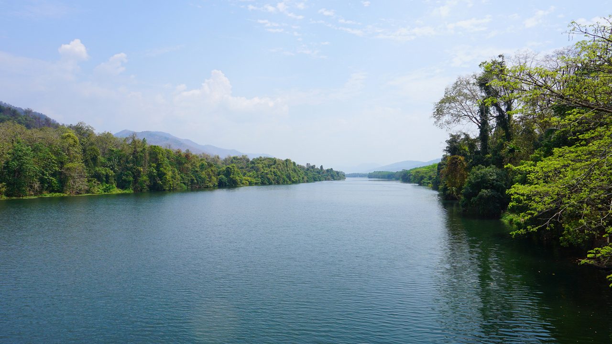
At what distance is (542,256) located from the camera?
917 inches

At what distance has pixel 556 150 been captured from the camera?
666 inches

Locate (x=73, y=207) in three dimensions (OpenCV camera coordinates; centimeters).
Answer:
(-3444, 521, 5072)

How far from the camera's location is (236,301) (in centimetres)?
1584

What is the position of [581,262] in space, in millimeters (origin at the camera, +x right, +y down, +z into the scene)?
(9758, 3208, 12102)

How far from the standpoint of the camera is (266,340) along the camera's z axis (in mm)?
12406

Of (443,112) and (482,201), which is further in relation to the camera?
(443,112)

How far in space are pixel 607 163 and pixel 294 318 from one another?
12.2 metres

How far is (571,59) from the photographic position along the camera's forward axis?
35.1ft

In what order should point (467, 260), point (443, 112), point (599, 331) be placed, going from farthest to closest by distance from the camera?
1. point (443, 112)
2. point (467, 260)
3. point (599, 331)

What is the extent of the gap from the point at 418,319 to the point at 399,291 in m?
3.10

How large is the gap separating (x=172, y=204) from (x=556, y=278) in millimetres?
53574

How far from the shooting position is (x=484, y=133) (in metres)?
46.9

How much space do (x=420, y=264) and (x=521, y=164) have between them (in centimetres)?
1723

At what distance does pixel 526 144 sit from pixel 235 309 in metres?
34.3

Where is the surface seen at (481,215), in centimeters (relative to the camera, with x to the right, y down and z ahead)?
(2145, 536, 4184)

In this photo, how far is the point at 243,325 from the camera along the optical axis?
44.5 feet

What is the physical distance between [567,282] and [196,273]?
20.2m

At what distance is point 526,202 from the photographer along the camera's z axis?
20.8m

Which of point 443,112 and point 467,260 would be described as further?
point 443,112

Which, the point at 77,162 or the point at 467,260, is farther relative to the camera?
the point at 77,162

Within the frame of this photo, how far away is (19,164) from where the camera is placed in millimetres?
63125

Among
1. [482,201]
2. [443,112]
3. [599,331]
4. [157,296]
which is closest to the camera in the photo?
[599,331]
